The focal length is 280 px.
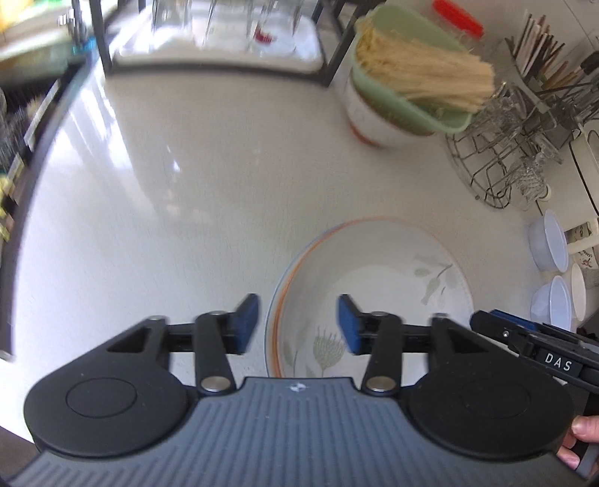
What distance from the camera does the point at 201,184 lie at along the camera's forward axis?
0.773 ft

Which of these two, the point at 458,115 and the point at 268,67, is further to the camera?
the point at 268,67

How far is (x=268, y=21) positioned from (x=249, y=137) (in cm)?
17.9

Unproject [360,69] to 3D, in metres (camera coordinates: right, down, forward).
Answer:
(0.053, -0.145, 0.211)

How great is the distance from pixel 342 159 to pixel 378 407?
0.883 ft

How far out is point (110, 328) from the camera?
172 mm

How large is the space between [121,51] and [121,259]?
0.866ft

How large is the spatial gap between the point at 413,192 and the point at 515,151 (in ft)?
1.330

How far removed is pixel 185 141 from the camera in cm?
24.5

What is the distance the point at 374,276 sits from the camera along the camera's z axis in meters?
0.229

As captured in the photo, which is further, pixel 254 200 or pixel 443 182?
pixel 443 182

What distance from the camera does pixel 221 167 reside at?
9.73 inches

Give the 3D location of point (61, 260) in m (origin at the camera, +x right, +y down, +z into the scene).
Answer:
(-0.203, 0.022, 0.174)

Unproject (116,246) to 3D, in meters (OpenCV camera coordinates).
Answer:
(-0.150, 0.009, 0.195)

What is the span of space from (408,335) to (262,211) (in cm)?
17.7

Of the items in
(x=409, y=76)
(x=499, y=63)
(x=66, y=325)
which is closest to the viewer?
(x=66, y=325)

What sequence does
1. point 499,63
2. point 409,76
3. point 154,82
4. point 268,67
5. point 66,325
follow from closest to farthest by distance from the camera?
point 66,325
point 409,76
point 154,82
point 268,67
point 499,63

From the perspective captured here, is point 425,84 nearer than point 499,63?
Yes

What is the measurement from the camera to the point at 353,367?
0.194 m

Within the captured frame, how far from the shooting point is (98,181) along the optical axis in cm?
20.7

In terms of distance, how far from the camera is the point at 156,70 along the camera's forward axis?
26.4 cm

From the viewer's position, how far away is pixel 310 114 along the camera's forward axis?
0.989ft

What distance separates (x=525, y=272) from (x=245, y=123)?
455 mm
